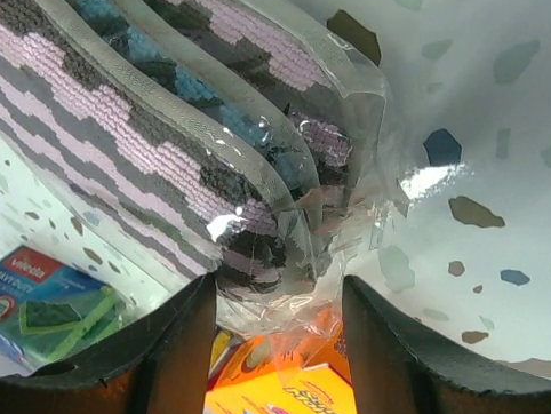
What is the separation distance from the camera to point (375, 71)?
13.1 cm

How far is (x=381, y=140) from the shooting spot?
0.140 meters

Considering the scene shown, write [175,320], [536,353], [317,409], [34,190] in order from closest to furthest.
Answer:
1. [175,320]
2. [536,353]
3. [317,409]
4. [34,190]

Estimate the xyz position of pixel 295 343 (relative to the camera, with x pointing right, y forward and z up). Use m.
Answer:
(0.009, 0.198, -0.061)

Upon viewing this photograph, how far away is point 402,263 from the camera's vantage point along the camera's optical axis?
0.186 metres

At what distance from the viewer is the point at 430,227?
0.168 m

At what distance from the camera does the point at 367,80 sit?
0.125 m

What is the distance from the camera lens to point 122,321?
0.368m

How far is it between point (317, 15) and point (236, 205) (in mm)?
68

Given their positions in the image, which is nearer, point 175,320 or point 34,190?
point 175,320

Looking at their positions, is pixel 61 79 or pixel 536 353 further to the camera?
pixel 536 353

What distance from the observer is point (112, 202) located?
0.496 feet

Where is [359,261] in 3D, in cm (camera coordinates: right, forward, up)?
(3.7, 19.7, -2.4)

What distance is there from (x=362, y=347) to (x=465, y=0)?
9.4cm

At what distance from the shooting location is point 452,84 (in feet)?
0.436

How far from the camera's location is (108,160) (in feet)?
0.436

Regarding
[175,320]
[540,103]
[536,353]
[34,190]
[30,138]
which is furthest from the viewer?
[34,190]

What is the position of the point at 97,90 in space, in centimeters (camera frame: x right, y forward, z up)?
(-4.7, 12.1, 3.1)

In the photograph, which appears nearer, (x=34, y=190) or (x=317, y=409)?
(x=317, y=409)

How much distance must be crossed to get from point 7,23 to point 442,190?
14.1 centimetres

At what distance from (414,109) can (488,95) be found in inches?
0.87

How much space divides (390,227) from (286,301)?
0.058 meters

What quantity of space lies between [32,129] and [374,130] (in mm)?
110
